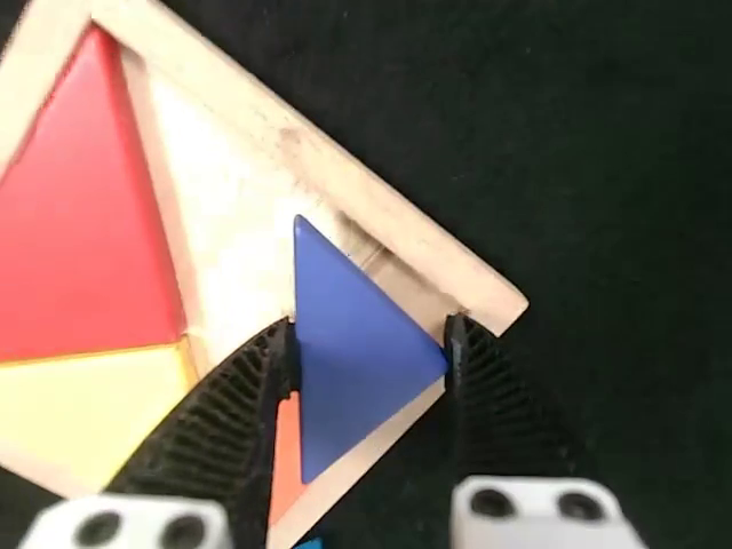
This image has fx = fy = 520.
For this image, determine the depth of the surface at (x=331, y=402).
12.6 cm
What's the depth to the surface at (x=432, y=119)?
11.7 cm
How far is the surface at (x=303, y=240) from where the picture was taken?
11.6 cm
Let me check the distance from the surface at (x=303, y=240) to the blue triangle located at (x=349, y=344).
2.7 cm
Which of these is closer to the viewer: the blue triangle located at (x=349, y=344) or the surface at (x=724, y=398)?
the blue triangle located at (x=349, y=344)
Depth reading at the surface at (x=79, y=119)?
10.8 cm
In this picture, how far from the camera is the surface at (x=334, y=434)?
12.9 cm
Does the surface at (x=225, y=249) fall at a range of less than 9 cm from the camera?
no
